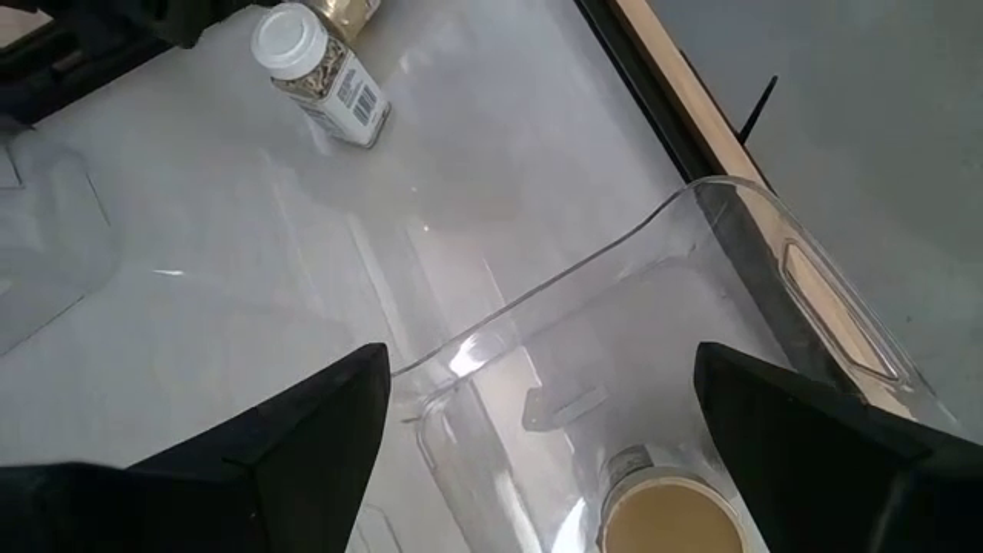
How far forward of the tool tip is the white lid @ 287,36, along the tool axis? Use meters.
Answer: 0.232 m.
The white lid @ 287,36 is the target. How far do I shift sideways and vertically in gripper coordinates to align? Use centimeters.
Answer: 13.7 cm to the left; 8.7 cm up.
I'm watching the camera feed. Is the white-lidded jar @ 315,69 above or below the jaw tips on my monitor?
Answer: Above.
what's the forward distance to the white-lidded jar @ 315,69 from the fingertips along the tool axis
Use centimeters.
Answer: 23.4 cm.
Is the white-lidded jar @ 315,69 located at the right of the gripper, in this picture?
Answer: No.
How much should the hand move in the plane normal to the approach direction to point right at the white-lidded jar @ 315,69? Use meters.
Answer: 0.124 m to the left; 0.068 m up.
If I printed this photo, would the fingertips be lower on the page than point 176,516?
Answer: No.
